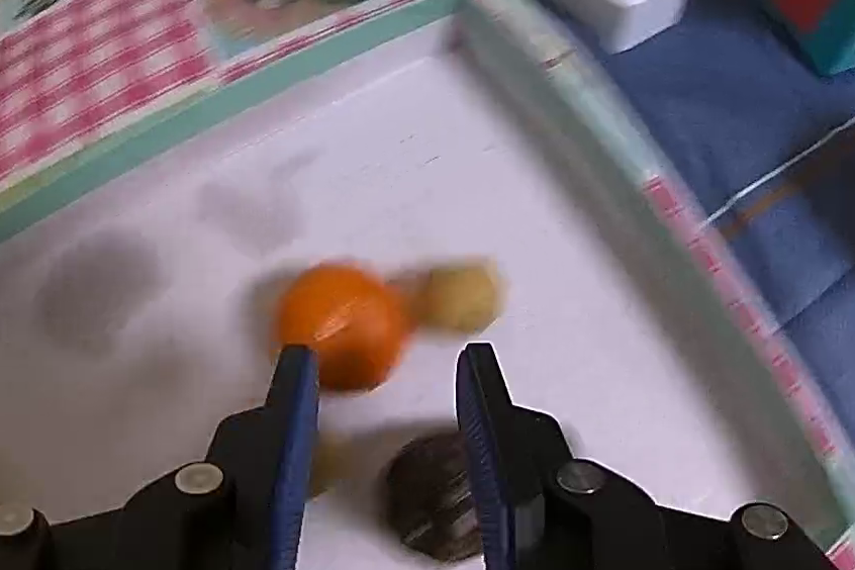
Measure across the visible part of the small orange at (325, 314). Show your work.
Actual size ≈ 3.6 cm
Edges: (288, 288), (394, 363)
Size in pixels = √((394 − 288)² + (363 − 288)²) = 130 px
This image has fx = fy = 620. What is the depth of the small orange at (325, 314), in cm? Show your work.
Distance = focal length × actual size ÷ size in pixels = 620 × 3.6 ÷ 130 = 17.2 cm
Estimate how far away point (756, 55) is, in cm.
23.7
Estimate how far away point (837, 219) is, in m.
0.194
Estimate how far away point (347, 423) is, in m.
0.181
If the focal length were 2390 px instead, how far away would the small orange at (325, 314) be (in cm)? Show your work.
Distance = focal length × actual size ÷ size in pixels = 2390 × 3.6 ÷ 130 = 66.2 cm
